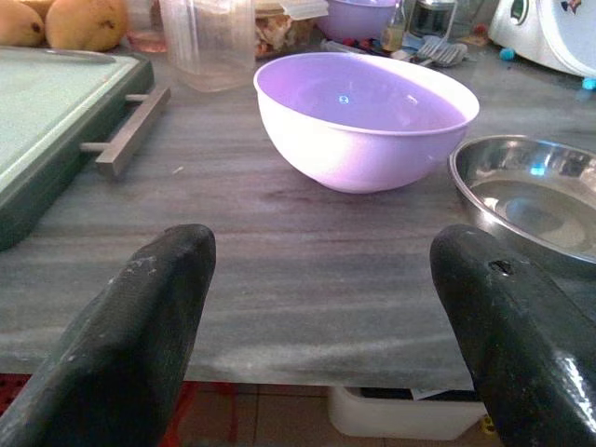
Prompt: point (217, 30) vs point (39, 141), which is further away
Response: point (217, 30)

Prompt: Could you estimate how far point (414, 279) is from the camera?
Response: 19.4 cm

Prompt: How far into the scene is point (463, 58), counting from the camera?
Response: 53.3 cm

Prompt: What's the z-distance of point (193, 260) from the camera?
Response: 8.5 cm

Prompt: Nearer to camera: point (263, 31), or point (521, 23)?
Response: point (263, 31)

Prompt: What is the distance between point (39, 141) and point (463, 58), measured point to point?
Response: 52.9 cm

Prompt: So how far is point (193, 260) from point (521, 23)?
Response: 62.1 cm

